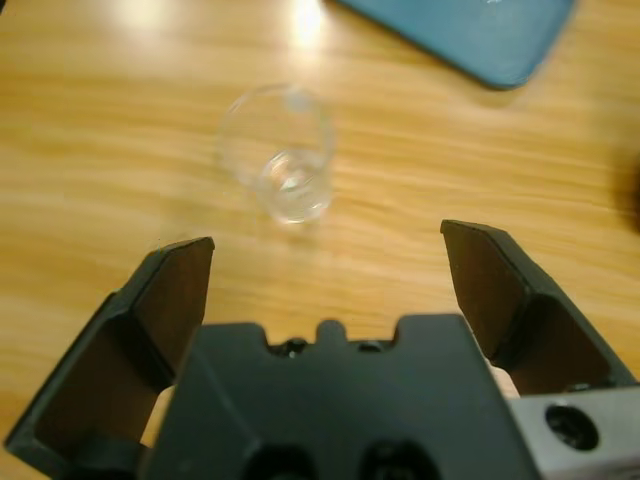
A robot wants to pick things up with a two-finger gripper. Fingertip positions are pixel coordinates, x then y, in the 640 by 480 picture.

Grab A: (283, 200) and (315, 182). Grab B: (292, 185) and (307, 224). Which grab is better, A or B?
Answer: B

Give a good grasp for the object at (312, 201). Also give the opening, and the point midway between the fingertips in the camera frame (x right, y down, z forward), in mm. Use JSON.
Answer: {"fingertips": [[298, 185], [315, 217]], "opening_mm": 31, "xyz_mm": [-16, -48, 245]}

